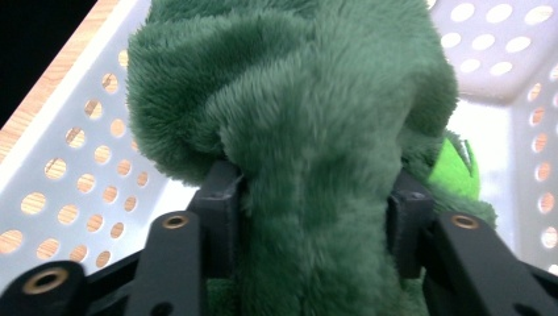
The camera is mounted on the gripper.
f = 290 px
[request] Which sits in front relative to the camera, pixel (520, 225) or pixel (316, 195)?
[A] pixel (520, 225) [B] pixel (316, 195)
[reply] B
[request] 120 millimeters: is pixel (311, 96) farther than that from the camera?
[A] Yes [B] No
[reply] B
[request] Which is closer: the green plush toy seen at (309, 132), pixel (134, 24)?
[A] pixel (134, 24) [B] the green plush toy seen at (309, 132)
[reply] B
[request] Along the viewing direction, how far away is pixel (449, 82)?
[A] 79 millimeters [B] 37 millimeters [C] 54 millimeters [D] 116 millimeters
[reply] A
